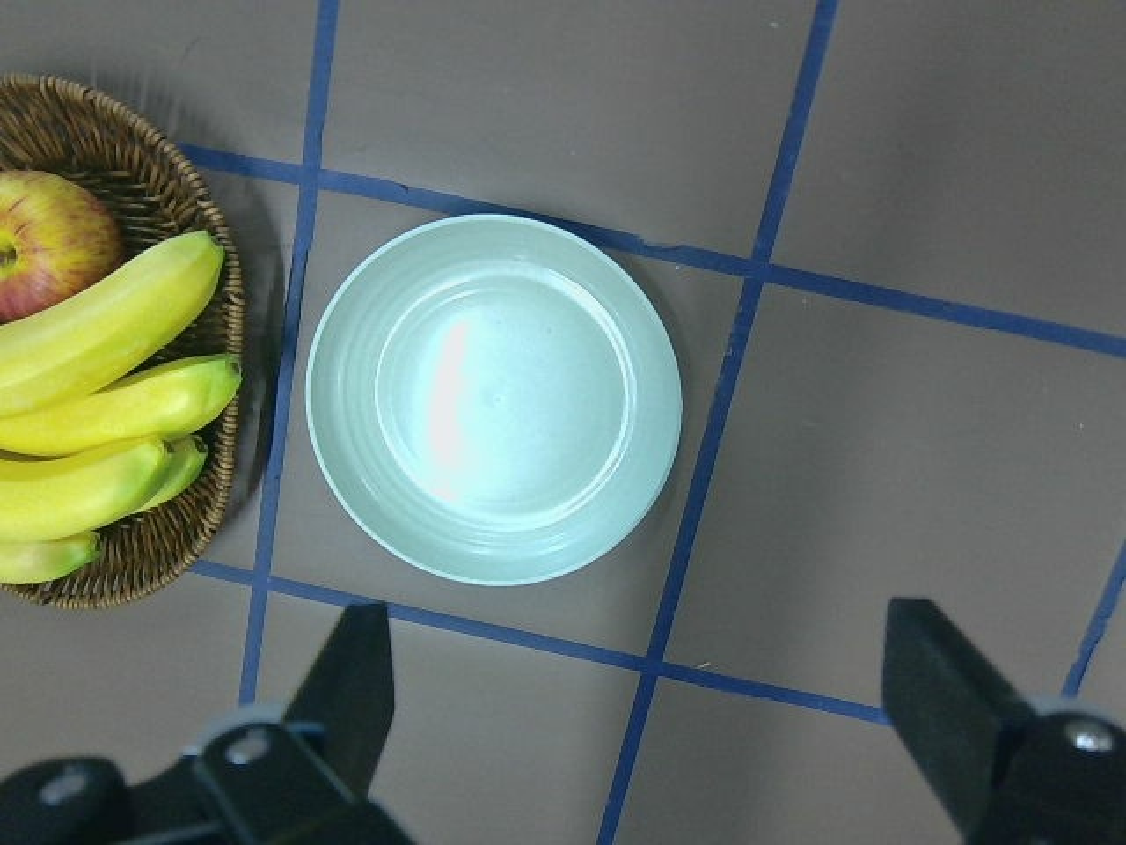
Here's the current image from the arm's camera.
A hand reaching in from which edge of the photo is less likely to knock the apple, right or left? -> right
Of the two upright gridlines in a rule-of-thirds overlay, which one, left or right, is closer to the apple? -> left
